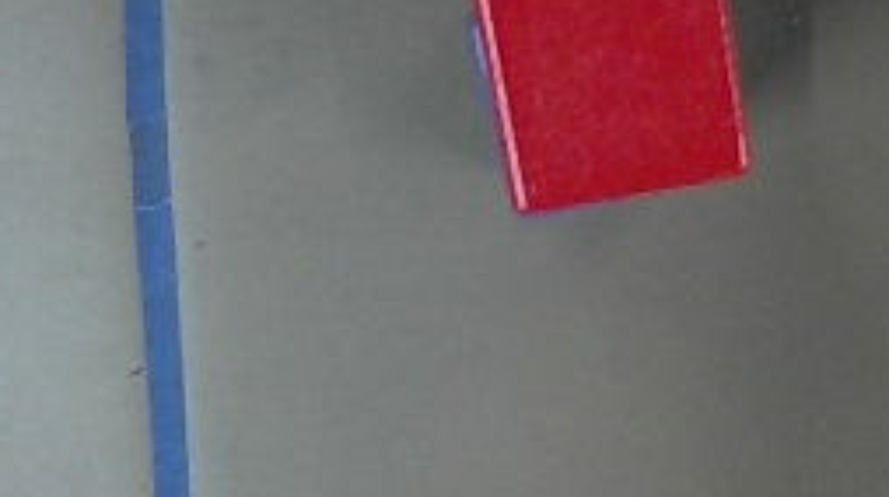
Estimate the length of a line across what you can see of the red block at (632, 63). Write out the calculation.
Actual size ≈ 5.5 cm
Edge pixels: (496, 88), (734, 46)
Size in pixels = √((734 - 496)² + (88 - 46)²) = 242 px
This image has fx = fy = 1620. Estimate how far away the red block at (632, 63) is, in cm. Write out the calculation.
Distance = focal length × actual size / size in pixels = 1620 × 5.5 / 242 = 36.8 cm
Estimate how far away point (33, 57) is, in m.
0.419
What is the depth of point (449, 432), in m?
0.442
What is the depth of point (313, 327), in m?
0.436
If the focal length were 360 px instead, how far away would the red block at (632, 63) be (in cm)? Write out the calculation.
Distance = focal length × actual size / size in pixels = 360 × 5.5 / 242 = 8.2 cm
